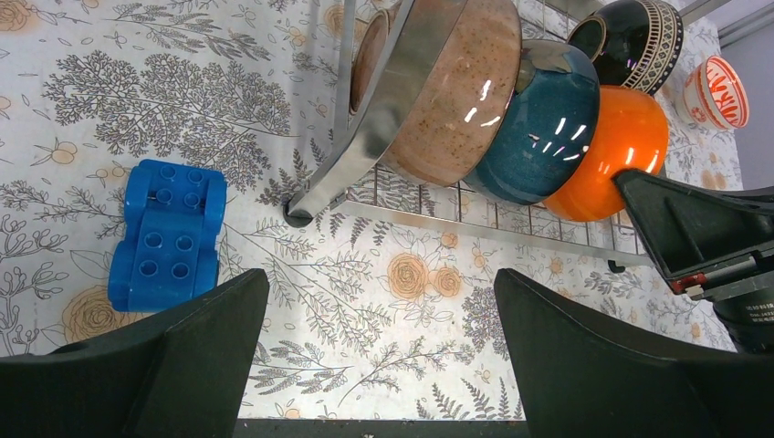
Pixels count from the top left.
Please find the distance between the brown bowl at column 439, row 146 and the gripper's fingertips. Answer in inches. Roughly is fine. Answer in JSON.
Answer: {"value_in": 4}
how far till the fingertips are even with the dark teal bowl at column 538, row 148
Answer in inches. Roughly is fine. Answer in JSON.
Answer: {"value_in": 4}
Compared with the jaws, is the dark teal bowl at column 538, row 148 on the left or the right? Answer in JSON.
Answer: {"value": "right"}
Distance the end effector must still advance to draw level with the blue block (inches)? Roughly is fine. Answer in JSON.
Answer: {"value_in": 2}
Should the end effector go left or right so it's aligned with the blue block? Answer in JSON.
Answer: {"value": "left"}
